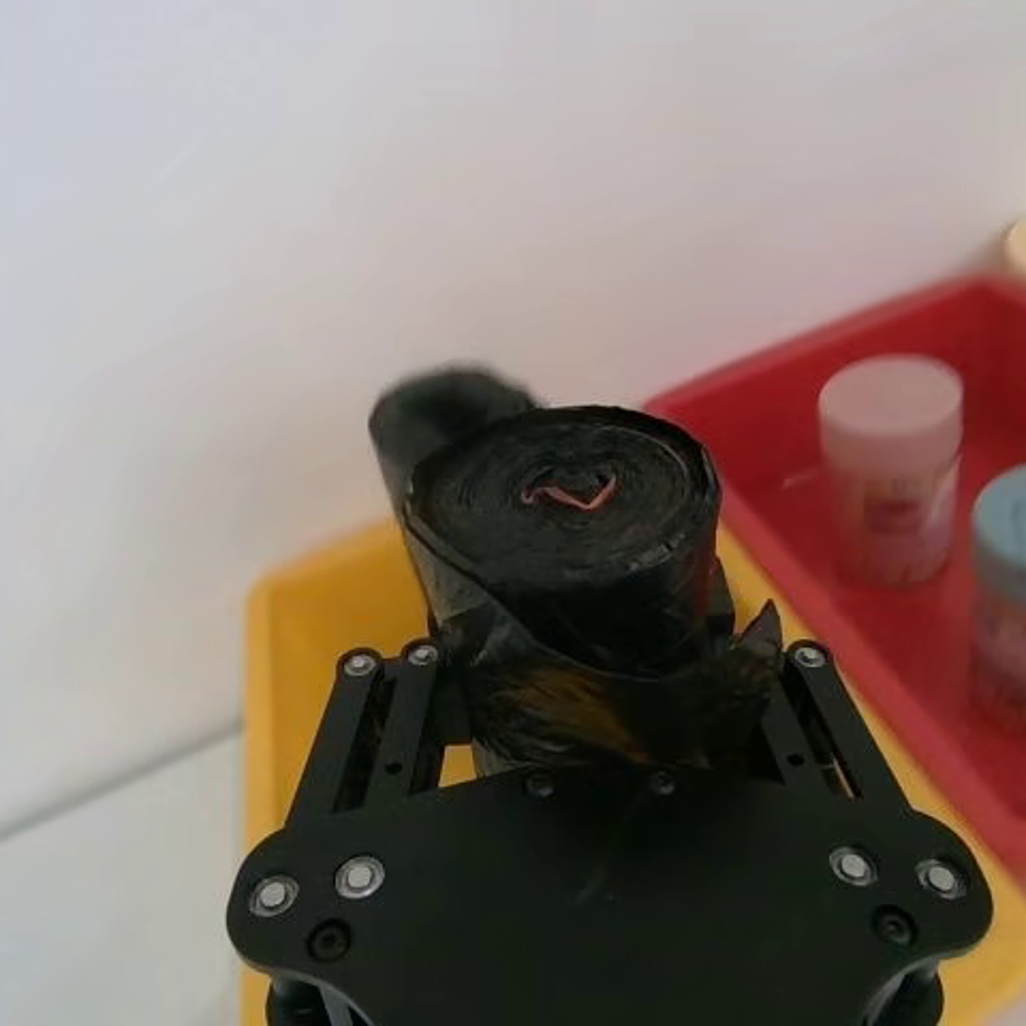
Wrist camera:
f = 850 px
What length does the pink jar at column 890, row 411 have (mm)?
92 millimeters end to end.

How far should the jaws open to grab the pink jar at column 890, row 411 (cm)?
It's about 4.6 centimeters across.

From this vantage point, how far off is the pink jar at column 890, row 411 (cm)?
Looks like 31.1 centimeters.

